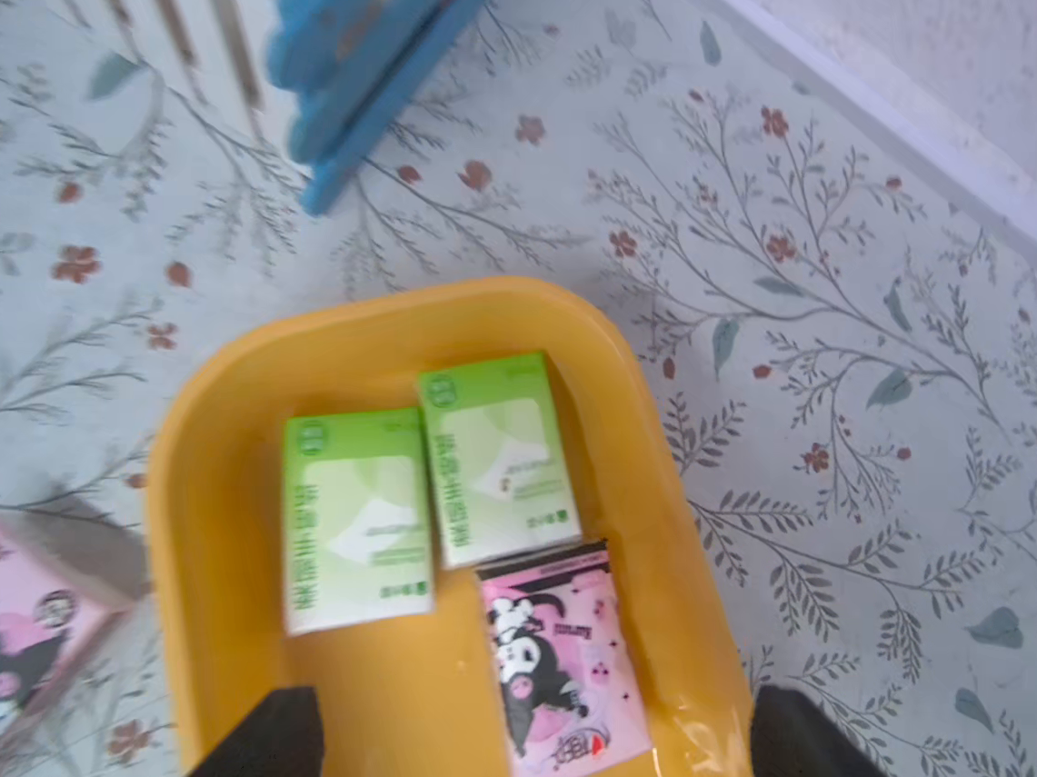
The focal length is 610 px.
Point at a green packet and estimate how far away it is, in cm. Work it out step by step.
Location: (355, 514)
Edges: (283, 526), (428, 516)
Span in pixels = sqrt((428 - 283)^2 + (526 - 516)^2) = 145 px
Real span: about 5.2 cm
Depth = focal length * real span / span in pixels = 610 * 5.2 / 145 = 21.9 cm
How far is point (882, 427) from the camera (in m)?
0.32
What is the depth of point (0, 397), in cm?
23.8
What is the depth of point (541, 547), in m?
0.24
